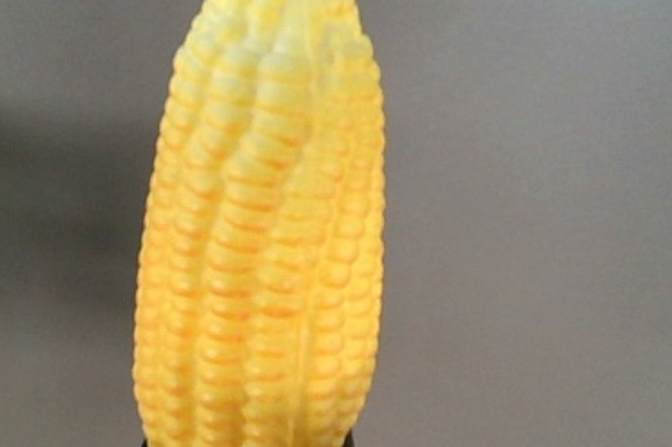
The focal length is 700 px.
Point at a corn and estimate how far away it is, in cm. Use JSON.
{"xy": [259, 285], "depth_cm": 11.5}
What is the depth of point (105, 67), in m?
0.367
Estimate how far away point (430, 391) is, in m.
0.421
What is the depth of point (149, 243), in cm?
12.5
